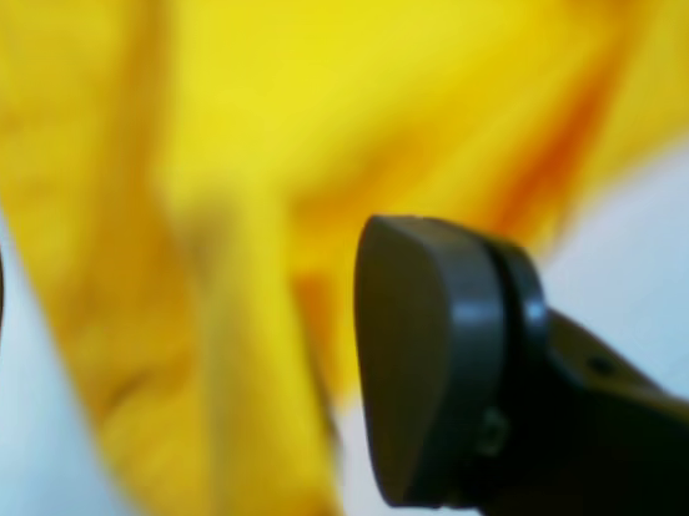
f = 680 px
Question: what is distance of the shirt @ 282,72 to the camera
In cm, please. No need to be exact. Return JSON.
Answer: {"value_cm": 18}

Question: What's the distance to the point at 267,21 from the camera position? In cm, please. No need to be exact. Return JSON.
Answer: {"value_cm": 19}

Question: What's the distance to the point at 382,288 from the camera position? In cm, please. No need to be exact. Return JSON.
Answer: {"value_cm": 10}

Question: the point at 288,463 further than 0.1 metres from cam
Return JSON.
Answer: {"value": true}

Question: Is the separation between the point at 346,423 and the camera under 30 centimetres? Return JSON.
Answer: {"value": true}

